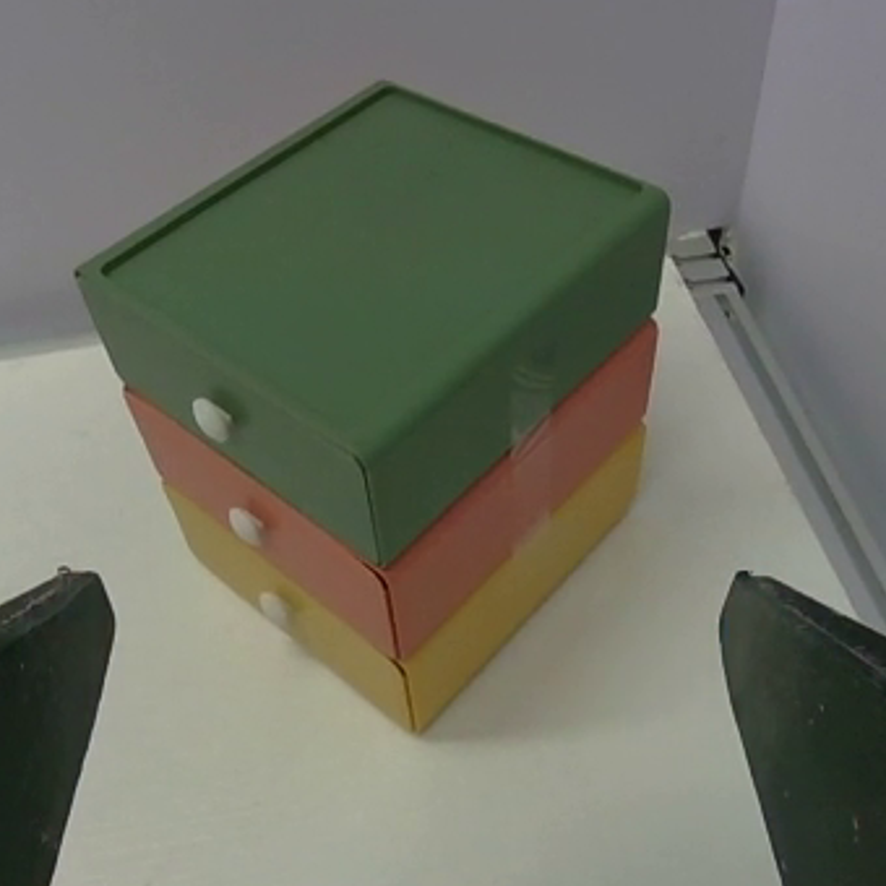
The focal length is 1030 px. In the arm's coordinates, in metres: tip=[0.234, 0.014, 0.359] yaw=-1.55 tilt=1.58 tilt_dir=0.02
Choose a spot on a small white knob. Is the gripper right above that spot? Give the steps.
Small white knob: pixel (212, 418)
Going straight down, the gripper lands: below the picture
Offset right in the picture: about -0.101 m
Offset up in the picture: about 0.213 m
Picture right, in the arm's axes = (cos(yaw), sin(yaw)) = (cos(-1.55), sin(-1.55)) = (0.021, -1.000)
Picture up, in the arm's axes = (-sin(yaw), cos(yaw)) = (1.000, 0.021)
Move = offset right * picture right + offset up * picture up = -0.101 * (0.021, -1.000) + 0.213 * (1.000, 0.021) = (0.211, 0.105) m
Goal = tip + move = (0.234, 0.014) + (0.211, 0.105) = (0.445, 0.119) m
Distance to move = sqrt(0.211^2 + 0.105^2) = 0.236 m
Lined up (within 0.02 m)? 0.236 >= 0.02, so no
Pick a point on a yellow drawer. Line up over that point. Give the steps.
Yellow drawer: pixel (413, 689)
Going straight down, the gripper lands: below the picture
Offset right in the picture: about -0.027 m
Offset up in the picture: about 0.157 m
Picture right, in the arm's axes = (cos(yaw), sin(yaw)) = (cos(-1.55), sin(-1.55)) = (0.021, -1.000)
Picture up, in the arm's axes = (-sin(yaw), cos(yaw)) = (1.000, 0.021)
Move = offset right * picture right + offset up * picture up = -0.027 * (0.021, -1.000) + 0.157 * (1.000, 0.021) = (0.156, 0.030) m
Goal = tip + move = (0.234, 0.014) + (0.156, 0.030) = (0.390, 0.044) m
Distance to move = sqrt(0.156^2 + 0.030^2) = 0.159 m
Lined up before moving (within 0.02 m)? 0.159 >= 0.02, so no
